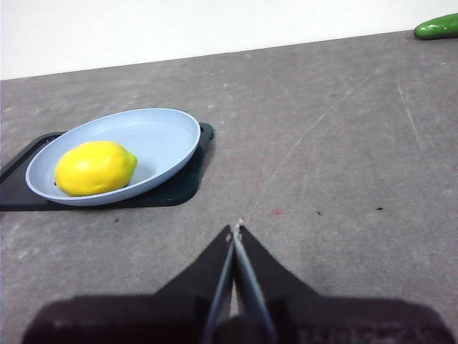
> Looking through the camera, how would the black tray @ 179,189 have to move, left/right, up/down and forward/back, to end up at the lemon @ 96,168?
Left by 7.6 centimeters; up by 2.3 centimeters; back by 2.7 centimeters.
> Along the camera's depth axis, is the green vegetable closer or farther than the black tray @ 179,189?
Farther.
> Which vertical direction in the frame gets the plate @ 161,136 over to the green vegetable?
Up.
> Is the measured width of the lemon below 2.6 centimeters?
No.
